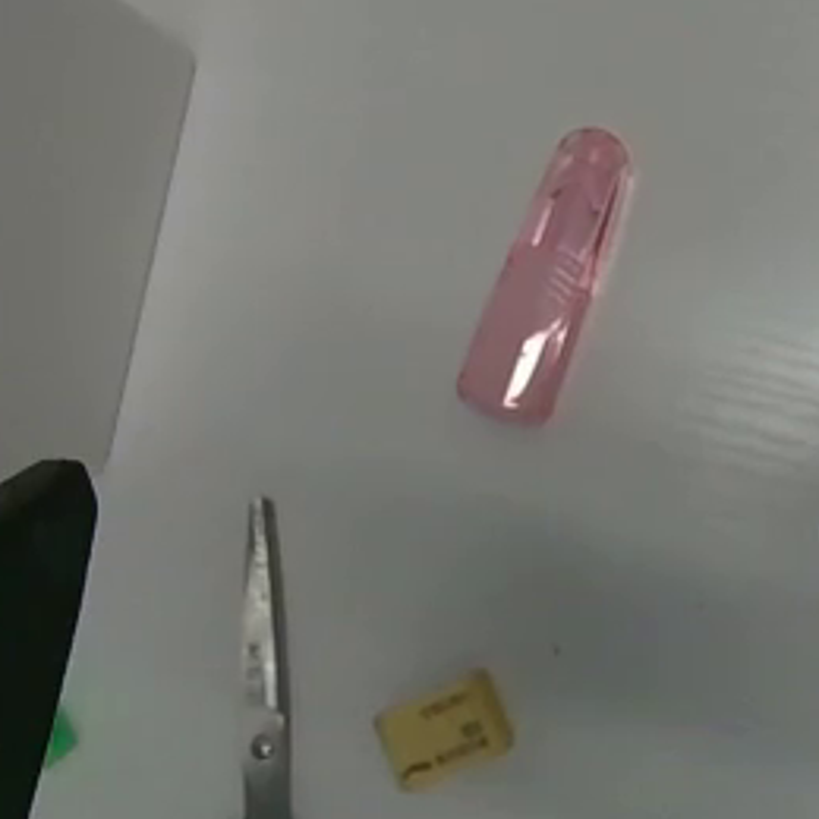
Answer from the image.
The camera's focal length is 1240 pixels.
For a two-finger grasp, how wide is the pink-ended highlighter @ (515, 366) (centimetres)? 2.6
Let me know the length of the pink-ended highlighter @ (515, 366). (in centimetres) 8.4
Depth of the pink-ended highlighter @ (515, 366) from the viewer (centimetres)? 34.1
